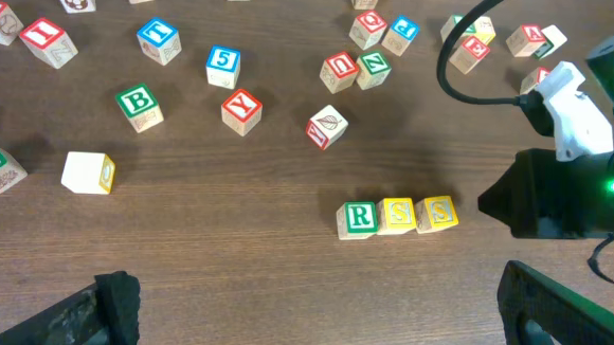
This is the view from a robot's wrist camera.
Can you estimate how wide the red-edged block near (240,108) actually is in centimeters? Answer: 3.9 centimeters
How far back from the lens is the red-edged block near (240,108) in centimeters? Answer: 34.5 centimeters
